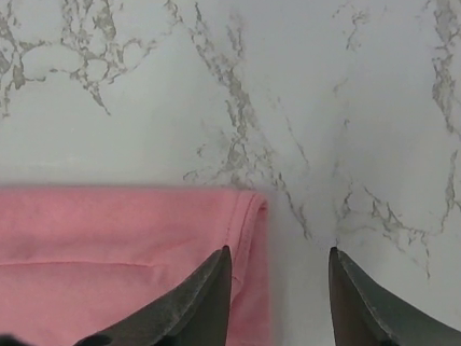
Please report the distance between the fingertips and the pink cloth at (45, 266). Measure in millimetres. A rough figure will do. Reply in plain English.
96 millimeters in a straight line.
